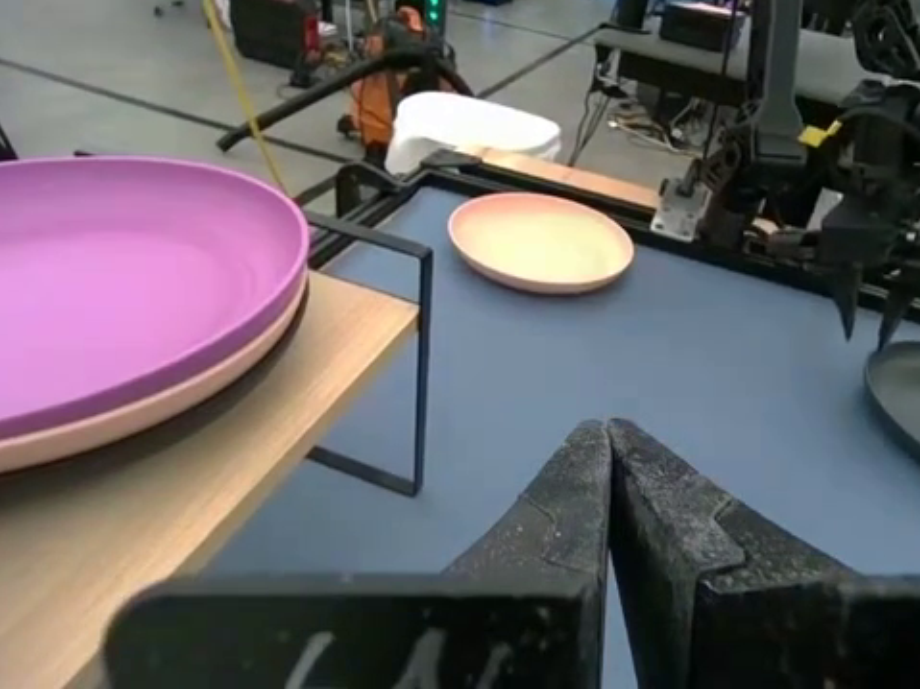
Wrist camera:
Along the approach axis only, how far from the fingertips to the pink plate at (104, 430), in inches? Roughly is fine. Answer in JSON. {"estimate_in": 2}
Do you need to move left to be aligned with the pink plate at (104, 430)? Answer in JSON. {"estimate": true}
